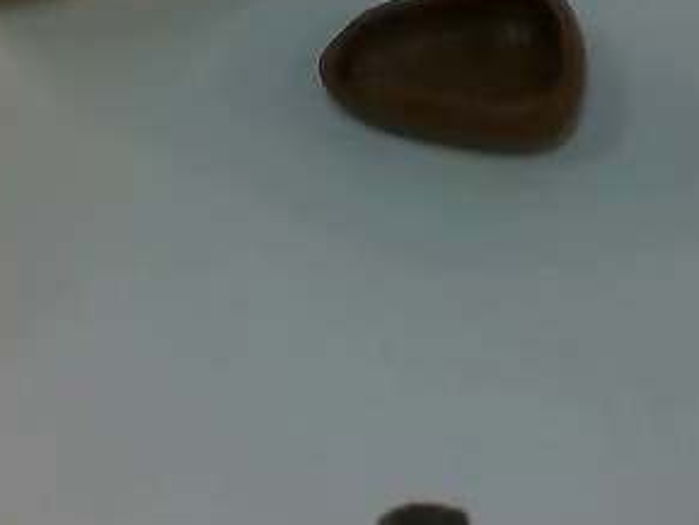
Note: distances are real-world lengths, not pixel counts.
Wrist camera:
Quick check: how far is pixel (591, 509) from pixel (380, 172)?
0.148 m
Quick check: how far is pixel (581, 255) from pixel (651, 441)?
0.074 m
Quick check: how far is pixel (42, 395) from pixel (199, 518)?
0.069 m
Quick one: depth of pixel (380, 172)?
0.518 m
